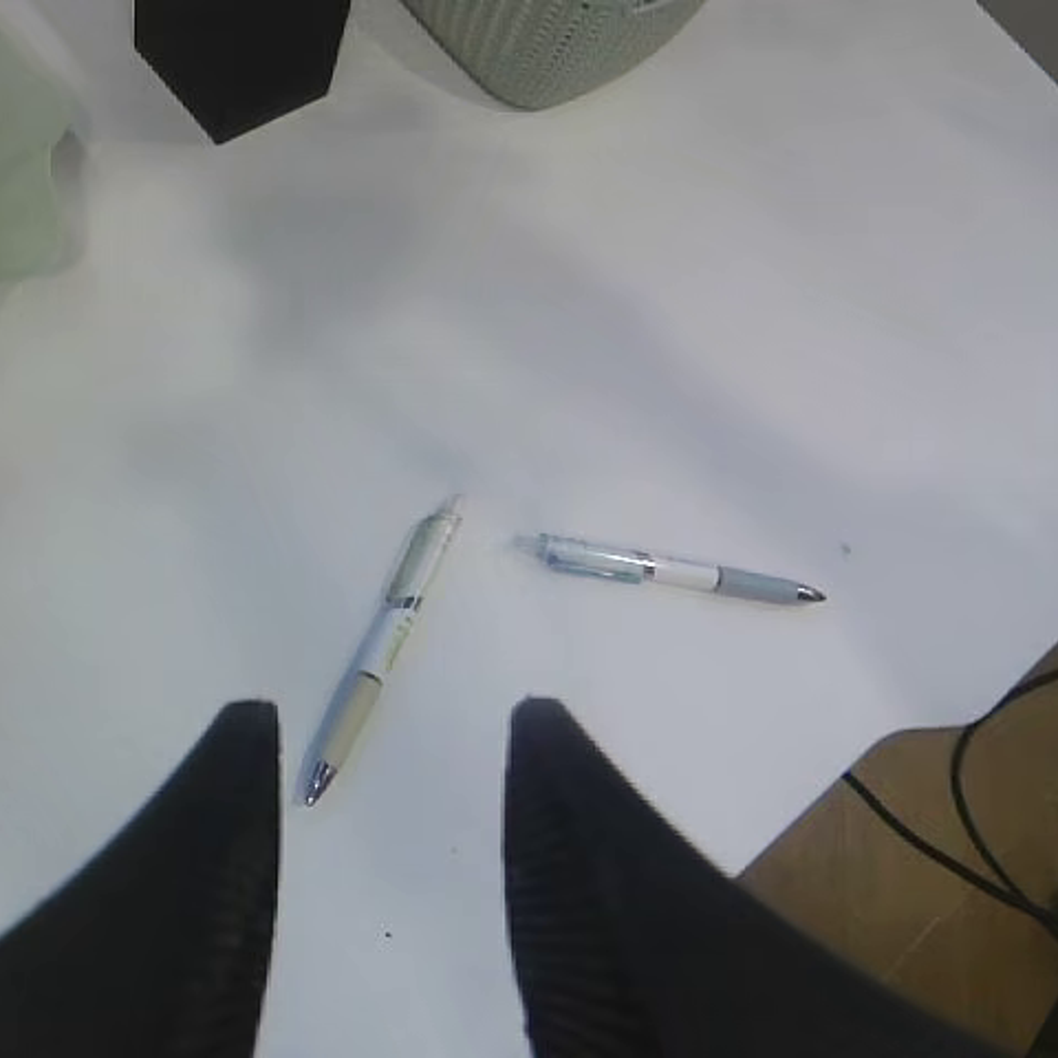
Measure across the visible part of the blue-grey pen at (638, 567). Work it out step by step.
Physical size: about 14.5 cm
Edge pixels: (519, 546), (823, 600)
Apparent size = sqrt((823 - 519)^2 + (600 - 546)^2) = 309 px
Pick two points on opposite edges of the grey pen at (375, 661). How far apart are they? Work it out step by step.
Physical size: about 14.5 cm
Edge pixels: (309, 806), (448, 501)
Apparent size = sqrt((448 - 309)^2 + (806 - 501)^2) = 335 px
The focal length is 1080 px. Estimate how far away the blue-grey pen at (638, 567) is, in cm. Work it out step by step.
Distance from the camera = focal length * physical size / apparent size = 1080 * 14.5 / 309 = 50.7 cm
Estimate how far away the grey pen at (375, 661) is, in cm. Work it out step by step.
Distance from the camera = focal length * physical size / apparent size = 1080 * 14.5 / 335 = 46.7 cm
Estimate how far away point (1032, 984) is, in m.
1.207
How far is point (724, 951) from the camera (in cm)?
7.2
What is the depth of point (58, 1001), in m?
0.067
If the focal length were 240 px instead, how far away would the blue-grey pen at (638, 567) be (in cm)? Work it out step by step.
Distance from the camera = focal length * physical size / apparent size = 240 * 14.5 / 309 = 11.3 cm
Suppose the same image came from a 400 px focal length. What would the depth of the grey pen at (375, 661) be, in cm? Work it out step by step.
Distance from the camera = focal length * physical size / apparent size = 400 * 14.5 / 335 = 17.3 cm
